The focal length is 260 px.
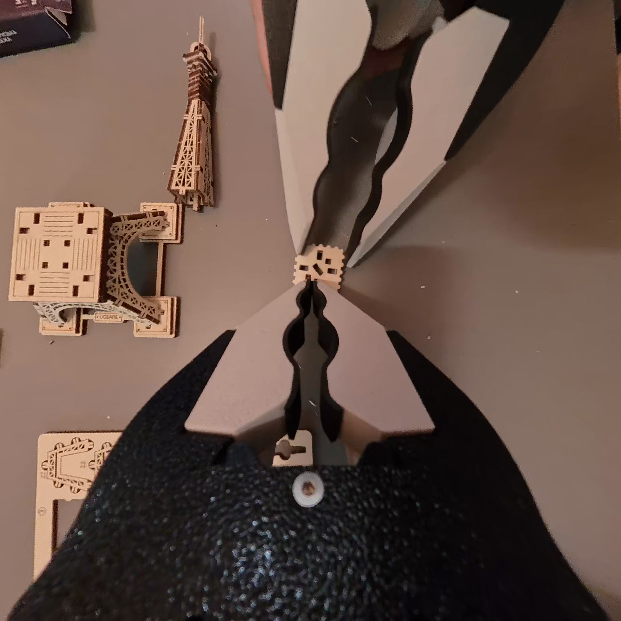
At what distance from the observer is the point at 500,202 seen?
15.8 centimetres

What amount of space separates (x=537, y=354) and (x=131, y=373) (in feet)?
0.797

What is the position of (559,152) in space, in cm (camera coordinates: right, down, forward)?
(15.1, -9.6, 15.8)

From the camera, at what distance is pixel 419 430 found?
6.4 centimetres

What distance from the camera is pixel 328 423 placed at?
0.251 ft

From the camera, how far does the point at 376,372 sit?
0.263 ft

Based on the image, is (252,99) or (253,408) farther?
(252,99)

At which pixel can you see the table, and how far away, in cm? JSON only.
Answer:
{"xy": [504, 302], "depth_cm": 15.5}

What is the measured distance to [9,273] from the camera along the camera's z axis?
0.166 metres

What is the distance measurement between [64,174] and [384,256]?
0.212 m

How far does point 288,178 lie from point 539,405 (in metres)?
0.185

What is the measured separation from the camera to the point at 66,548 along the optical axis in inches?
1.80

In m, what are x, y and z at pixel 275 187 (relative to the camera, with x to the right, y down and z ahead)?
(-0.022, -0.078, 0.164)

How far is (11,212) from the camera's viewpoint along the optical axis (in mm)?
168

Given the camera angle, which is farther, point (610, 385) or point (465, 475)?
point (610, 385)

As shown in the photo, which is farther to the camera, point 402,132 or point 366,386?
point 402,132

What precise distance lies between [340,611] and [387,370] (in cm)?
5.4

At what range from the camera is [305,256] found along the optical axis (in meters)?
0.152
